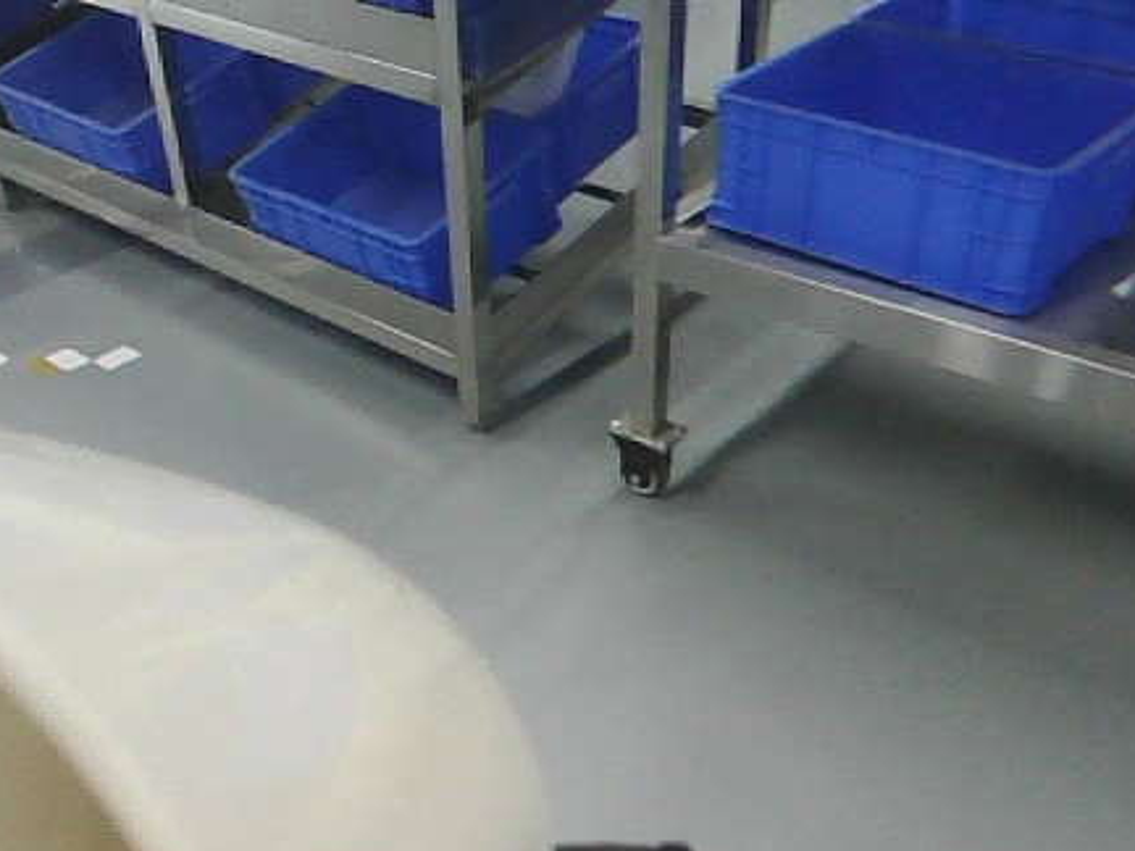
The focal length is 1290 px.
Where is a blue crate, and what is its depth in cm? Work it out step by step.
Pixel: (947, 169)
Endpoints: (723, 121), (1134, 210)
Size in the image = sqrt((1134 - 723)^2 + (210 - 121)^2) = 421 px
Real size ≈ 46.5 cm
Depth = focal length * real size / size in the image = 1290 * 46.5 / 421 = 142.5 cm
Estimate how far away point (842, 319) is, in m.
1.429
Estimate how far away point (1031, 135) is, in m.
1.567
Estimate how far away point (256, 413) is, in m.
1.970
